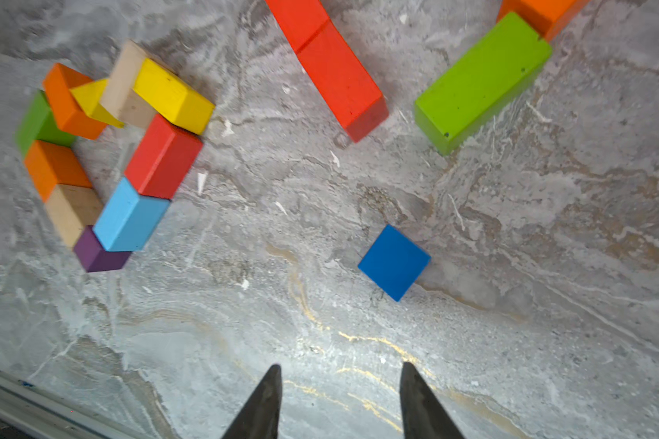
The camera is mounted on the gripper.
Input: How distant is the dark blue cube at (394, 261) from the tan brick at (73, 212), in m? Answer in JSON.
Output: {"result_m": 0.293}
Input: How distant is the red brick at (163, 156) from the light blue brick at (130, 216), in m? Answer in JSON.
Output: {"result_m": 0.058}
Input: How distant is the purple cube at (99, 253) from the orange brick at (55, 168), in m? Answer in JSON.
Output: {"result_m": 0.107}
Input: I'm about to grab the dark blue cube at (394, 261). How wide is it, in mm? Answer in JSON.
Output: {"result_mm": 30}
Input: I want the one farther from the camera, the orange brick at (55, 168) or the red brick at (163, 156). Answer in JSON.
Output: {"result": "orange brick"}
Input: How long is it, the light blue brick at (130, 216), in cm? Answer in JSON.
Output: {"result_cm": 5.7}
